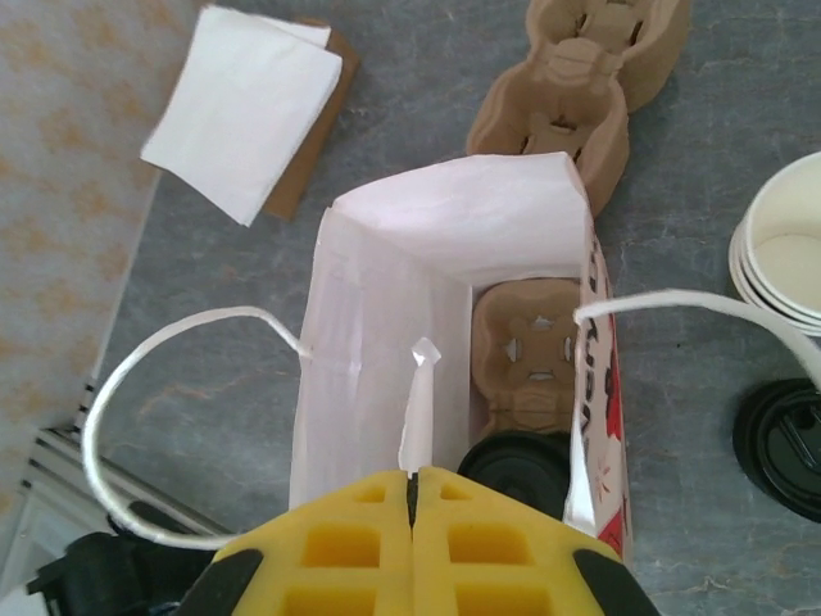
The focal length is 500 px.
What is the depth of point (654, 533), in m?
0.387
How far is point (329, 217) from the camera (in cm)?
23.8
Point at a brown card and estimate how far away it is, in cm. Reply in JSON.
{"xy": [302, 168], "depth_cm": 56.3}
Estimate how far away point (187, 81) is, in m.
0.605
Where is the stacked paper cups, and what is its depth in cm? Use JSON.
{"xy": [783, 245], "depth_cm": 33.7}
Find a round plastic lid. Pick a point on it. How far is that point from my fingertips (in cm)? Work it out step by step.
Where the fingertips would meet: at (417, 492), depth ≈ 9.3 cm
Round plastic lid: at (783, 449), depth ≈ 33.2 cm
Ahead = object depth - fingertip depth = 33.2 - 9.3 = 23.9 cm
Right of the fingertips ≈ 24.5 cm
Down from the fingertips ≈ 6.2 cm
Distance = √(ahead² + right² + down²) = √(23.9² + 24.5² + 6.2²) = 34.8 cm
